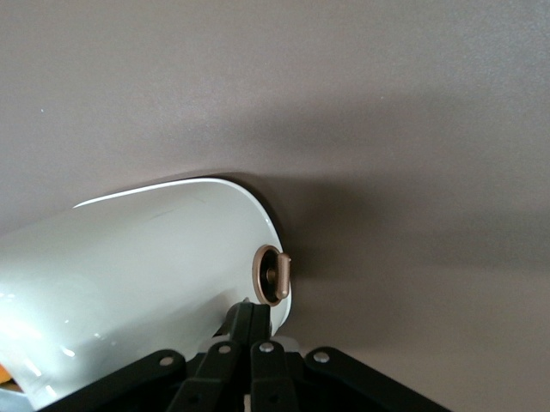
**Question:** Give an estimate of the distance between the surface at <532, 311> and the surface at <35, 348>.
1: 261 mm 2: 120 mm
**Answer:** 1

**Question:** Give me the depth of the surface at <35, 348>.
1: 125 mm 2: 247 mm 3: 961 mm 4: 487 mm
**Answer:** 1

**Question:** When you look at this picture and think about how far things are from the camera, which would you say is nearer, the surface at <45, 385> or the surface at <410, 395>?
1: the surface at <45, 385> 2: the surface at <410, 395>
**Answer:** 2

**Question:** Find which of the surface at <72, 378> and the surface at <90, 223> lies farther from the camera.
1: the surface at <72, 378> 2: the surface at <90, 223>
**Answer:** 2

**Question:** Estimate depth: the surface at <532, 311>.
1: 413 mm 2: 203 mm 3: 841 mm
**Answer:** 2

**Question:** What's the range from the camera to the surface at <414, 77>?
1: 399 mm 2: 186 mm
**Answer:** 2

